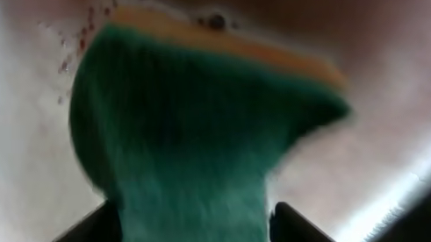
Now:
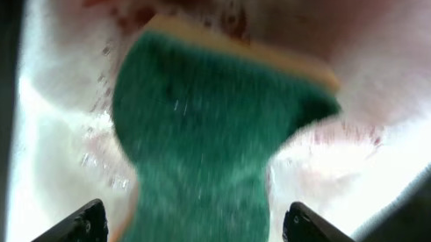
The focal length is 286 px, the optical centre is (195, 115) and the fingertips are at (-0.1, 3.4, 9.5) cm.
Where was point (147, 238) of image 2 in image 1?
out of view
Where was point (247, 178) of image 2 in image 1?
[242, 197]
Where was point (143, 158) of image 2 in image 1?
[113, 180]
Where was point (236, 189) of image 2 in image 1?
[230, 211]
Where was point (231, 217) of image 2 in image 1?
[225, 241]
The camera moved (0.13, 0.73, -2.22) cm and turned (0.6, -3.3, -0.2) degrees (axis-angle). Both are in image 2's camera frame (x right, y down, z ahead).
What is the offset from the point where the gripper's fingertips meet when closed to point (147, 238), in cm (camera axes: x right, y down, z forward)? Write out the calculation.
In image 1: out of view, so can't triangulate
Depth ≈ 13.8 cm
Right of the camera = (x − centre x) × depth / focal length = (147 − 195) × 13.8 / 286 = -2.3 cm
Down from the camera = (y − centre y) × depth / focal length = (238 − 115) × 13.8 / 286 = 5.9 cm
Offset = (right, down, depth) − fingertips = (-2.3, 5.9, 13.8) − (-0.1, 3.4, 9.5) = (-2.2, 2.5, 4.3) cm
If I closed now, would that point be between the fingertips? no
